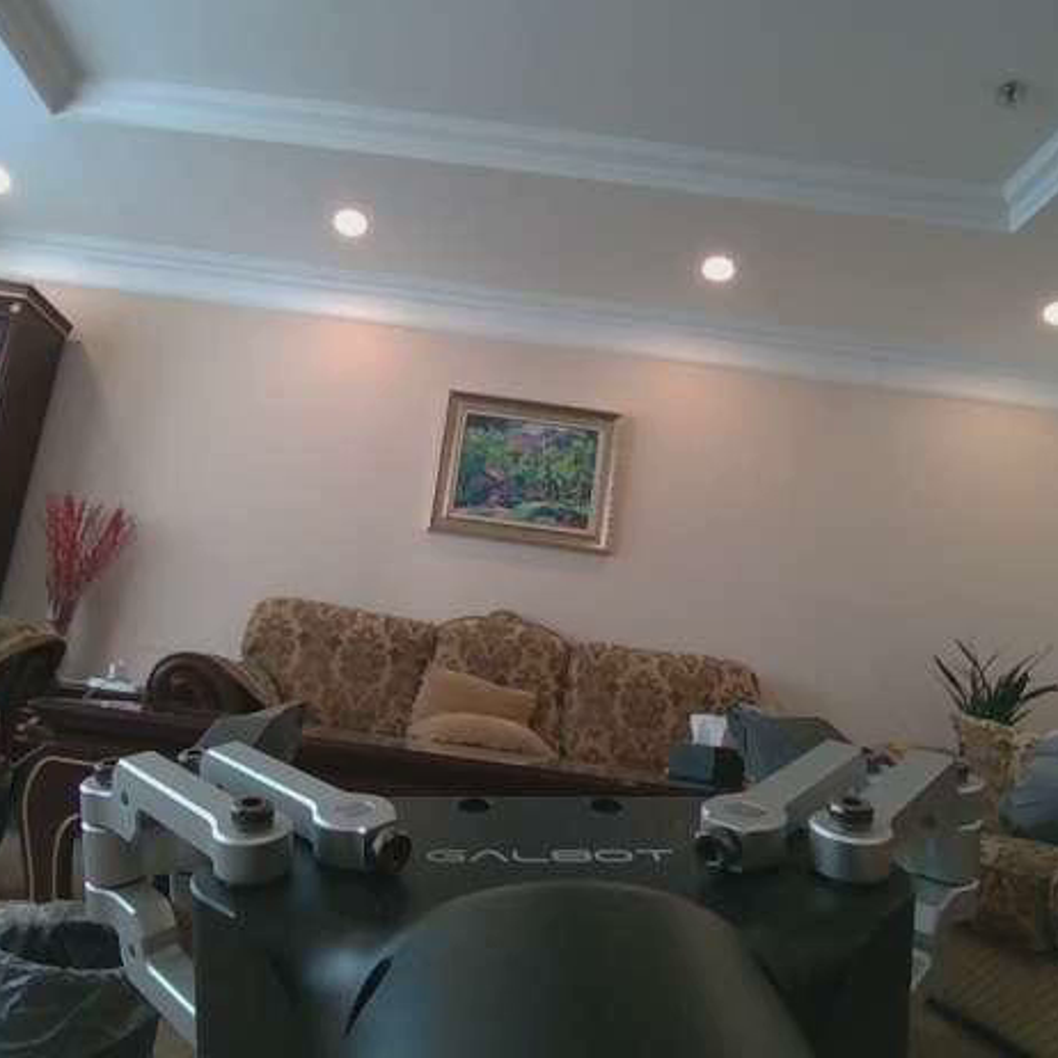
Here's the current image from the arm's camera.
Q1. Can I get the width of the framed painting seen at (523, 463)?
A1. Approximately 77.4 cm

